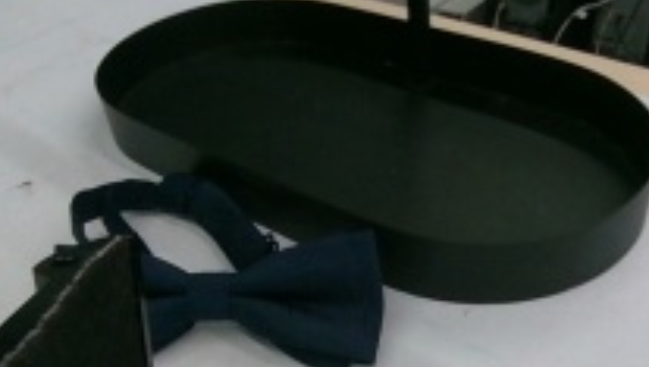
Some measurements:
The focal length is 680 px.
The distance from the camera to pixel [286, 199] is 27.5 centimeters.
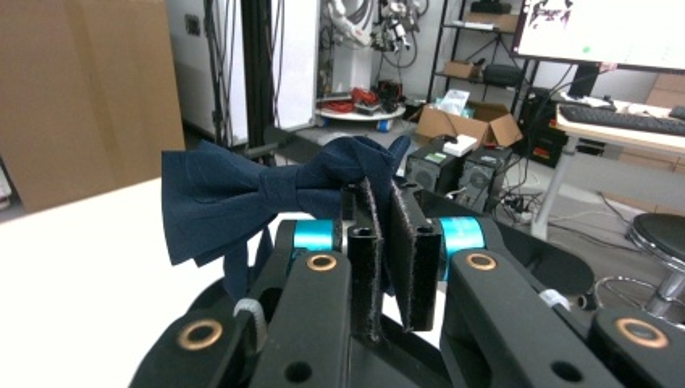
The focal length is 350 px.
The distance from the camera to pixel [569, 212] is 196.4 centimeters.
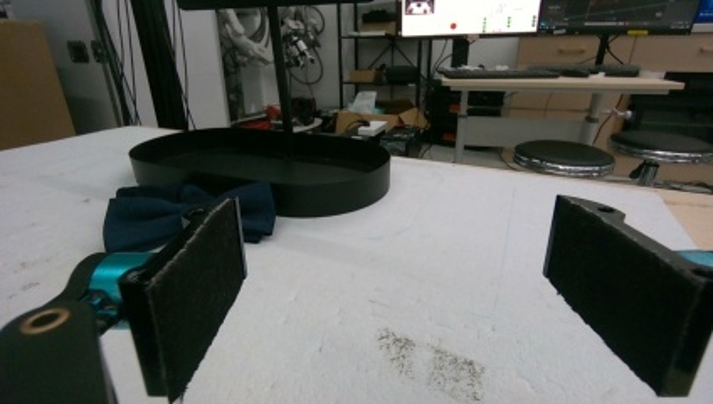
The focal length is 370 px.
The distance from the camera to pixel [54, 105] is 164.8 centimeters.
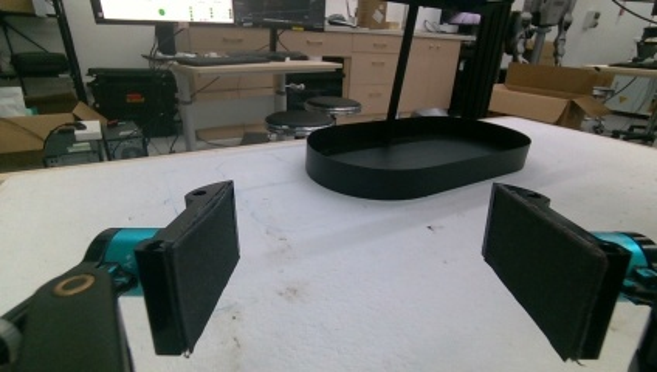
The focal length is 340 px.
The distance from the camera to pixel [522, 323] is 18.2 centimeters.
